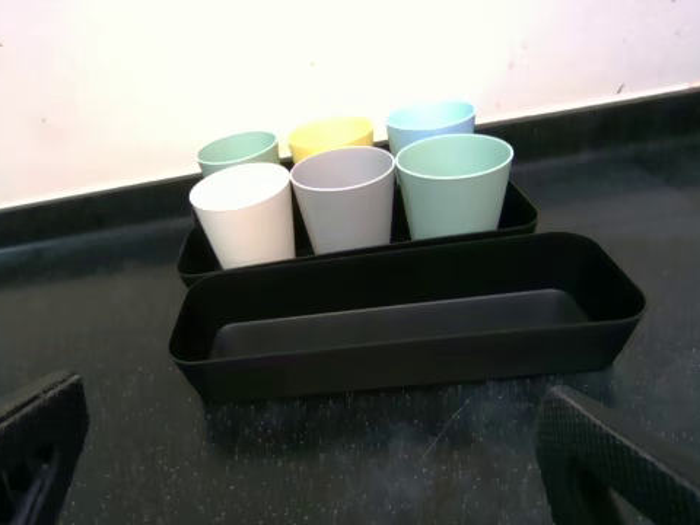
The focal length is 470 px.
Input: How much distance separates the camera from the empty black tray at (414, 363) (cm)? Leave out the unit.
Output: 26.4
